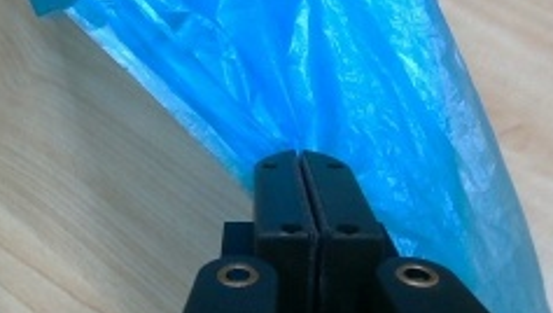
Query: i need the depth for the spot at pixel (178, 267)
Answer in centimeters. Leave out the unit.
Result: 18.1
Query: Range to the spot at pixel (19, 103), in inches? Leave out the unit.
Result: 8.1
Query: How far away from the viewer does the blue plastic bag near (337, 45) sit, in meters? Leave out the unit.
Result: 0.157
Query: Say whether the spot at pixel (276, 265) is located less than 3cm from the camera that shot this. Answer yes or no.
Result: No.
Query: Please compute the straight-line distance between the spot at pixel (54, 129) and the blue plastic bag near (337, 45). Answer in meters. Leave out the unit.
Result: 0.120
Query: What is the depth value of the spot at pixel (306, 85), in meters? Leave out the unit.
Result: 0.151
